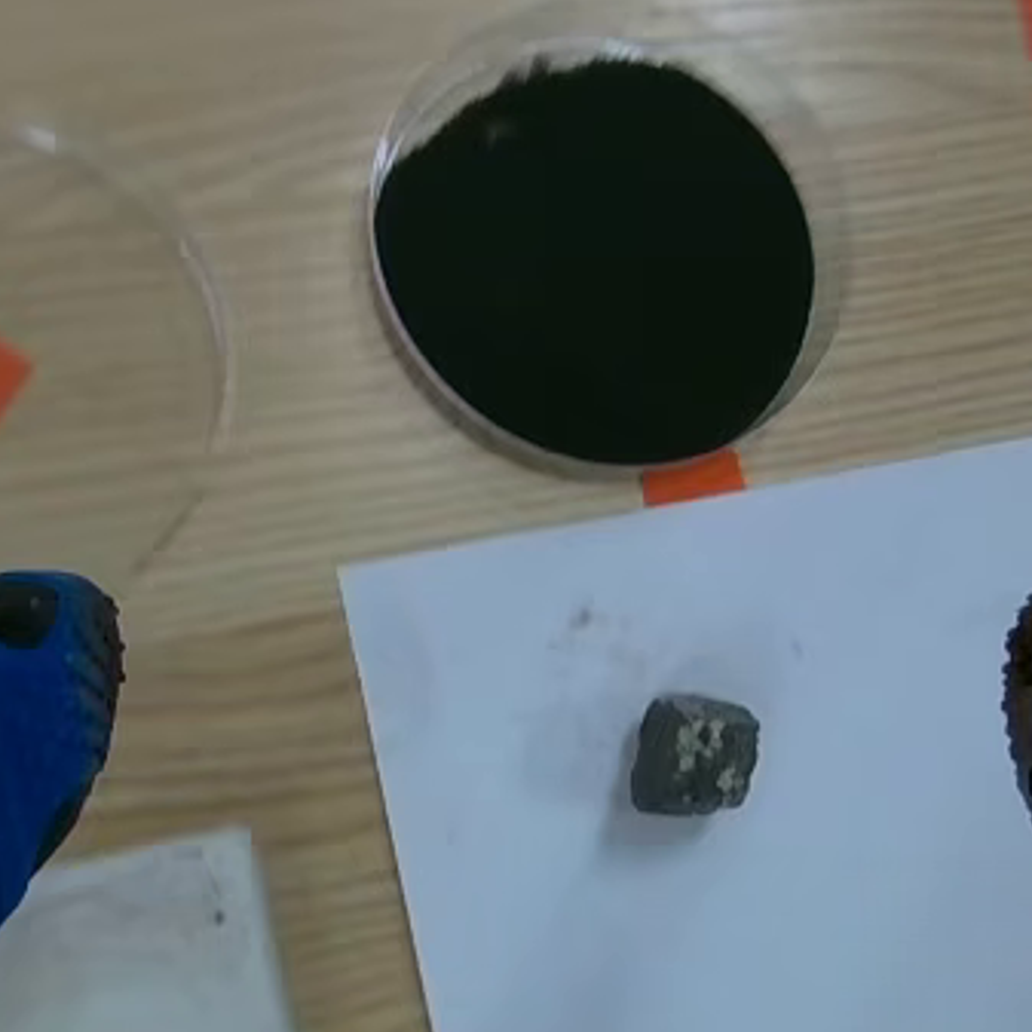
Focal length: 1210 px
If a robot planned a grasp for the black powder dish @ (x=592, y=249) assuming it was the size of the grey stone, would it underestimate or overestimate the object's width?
underestimate
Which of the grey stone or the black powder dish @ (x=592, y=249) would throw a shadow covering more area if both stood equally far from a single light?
the black powder dish
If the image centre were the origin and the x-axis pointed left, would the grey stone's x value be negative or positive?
negative
